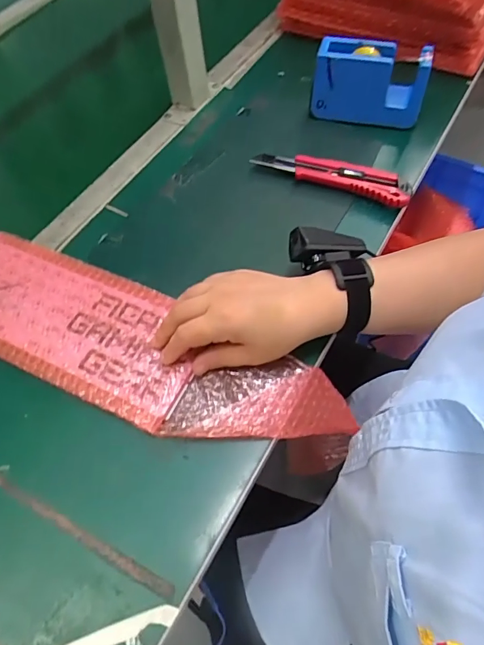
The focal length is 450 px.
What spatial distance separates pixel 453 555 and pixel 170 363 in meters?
0.261

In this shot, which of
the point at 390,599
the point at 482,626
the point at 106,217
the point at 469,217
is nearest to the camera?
the point at 482,626

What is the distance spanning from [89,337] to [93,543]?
0.176 metres

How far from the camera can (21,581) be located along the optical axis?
32.7 cm

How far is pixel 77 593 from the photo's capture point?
1.047 feet

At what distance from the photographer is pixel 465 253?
39.1 cm

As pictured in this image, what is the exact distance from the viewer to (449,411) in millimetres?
245

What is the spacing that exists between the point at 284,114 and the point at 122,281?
0.320m

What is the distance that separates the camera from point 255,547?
517 mm

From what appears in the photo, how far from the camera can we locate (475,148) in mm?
1579

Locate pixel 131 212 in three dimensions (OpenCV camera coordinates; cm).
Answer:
(-12.6, -12.6, 51.0)

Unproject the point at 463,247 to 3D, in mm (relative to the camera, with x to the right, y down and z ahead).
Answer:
(198, -67, 400)

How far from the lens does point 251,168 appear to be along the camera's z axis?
0.534 m

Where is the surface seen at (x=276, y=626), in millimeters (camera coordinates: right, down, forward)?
(35, 308, 454)

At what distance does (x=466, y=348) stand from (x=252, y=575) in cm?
36.8

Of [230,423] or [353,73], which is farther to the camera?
[353,73]

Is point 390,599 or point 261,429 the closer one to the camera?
point 390,599

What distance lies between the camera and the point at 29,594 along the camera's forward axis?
0.321 m

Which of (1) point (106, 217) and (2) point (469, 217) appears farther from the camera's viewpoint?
(2) point (469, 217)

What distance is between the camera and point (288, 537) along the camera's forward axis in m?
0.516

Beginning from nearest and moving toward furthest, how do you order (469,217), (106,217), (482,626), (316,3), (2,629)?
(482,626) → (2,629) → (106,217) → (316,3) → (469,217)

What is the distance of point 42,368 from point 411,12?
609 mm

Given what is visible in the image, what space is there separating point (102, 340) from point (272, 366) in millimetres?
159
